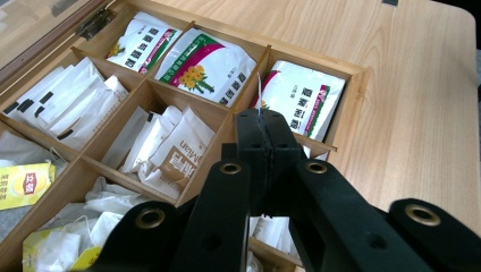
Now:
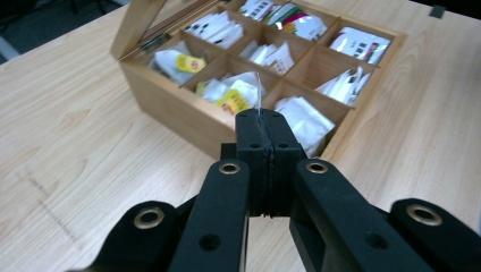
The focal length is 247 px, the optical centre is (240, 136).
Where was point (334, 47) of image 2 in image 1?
[265, 98]
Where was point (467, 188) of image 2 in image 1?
out of view
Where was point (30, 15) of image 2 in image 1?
out of view
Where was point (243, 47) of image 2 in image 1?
[118, 127]
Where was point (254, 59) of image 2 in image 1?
[137, 151]
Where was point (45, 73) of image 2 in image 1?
out of view
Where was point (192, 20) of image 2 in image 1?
[23, 89]
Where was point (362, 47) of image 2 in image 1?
[306, 95]
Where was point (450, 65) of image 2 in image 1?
[416, 76]
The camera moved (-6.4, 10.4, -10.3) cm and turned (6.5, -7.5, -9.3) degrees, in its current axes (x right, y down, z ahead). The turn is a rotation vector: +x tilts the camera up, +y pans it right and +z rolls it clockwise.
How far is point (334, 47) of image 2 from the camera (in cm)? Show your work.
Same point in image 1: (265, 98)
Lens distortion: small
Corrected for the turn = (265, 98) rotated by (-6.5, 7.5, 9.3) degrees = (301, 133)
Shift in y = 133 - 47 = 86 px
Pixels from centre = 133 - 136 = -3 px
Depth = (focal length * move down - pixels from centre * move ahead) / shift = (247 * 10.4 - (-3) * (-10.3)) / 86 = (2568.8 - 30.9) / 86 = 2537.9 / 86 = 29.5 cm
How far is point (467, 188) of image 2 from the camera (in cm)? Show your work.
Same point in image 1: out of view, so can't triangulate
Depth ≈ 24.9 cm
